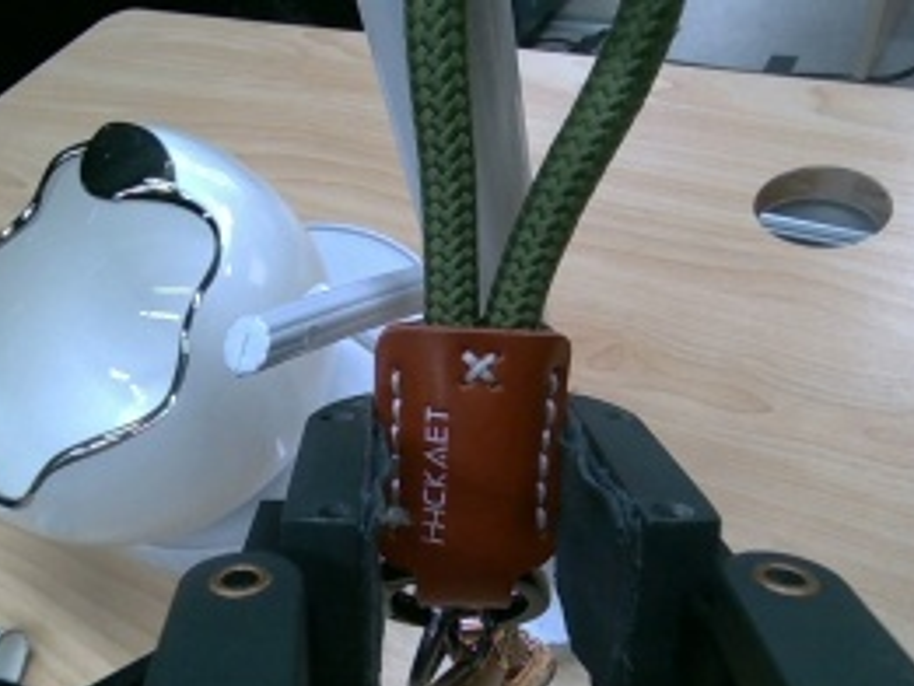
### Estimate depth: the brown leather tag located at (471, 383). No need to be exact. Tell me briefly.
The brown leather tag located at (471, 383) lies at roughly 0.09 meters from the camera.

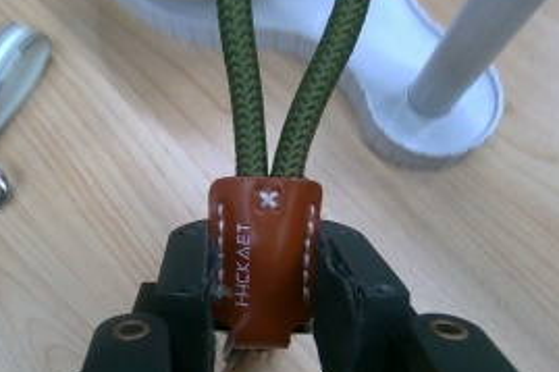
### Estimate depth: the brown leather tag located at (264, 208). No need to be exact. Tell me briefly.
The brown leather tag located at (264, 208) lies at roughly 0.09 meters from the camera.

